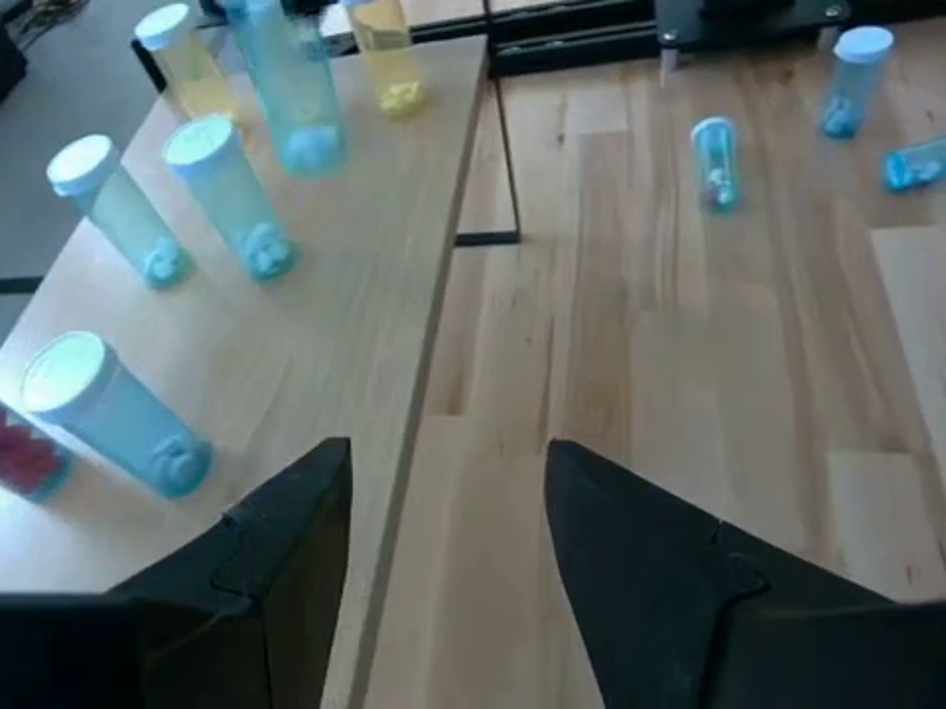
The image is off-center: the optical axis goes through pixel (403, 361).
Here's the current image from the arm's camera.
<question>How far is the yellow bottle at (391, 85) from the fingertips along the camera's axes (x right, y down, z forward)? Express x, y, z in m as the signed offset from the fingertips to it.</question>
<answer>(-0.015, -0.145, 0.183)</answer>
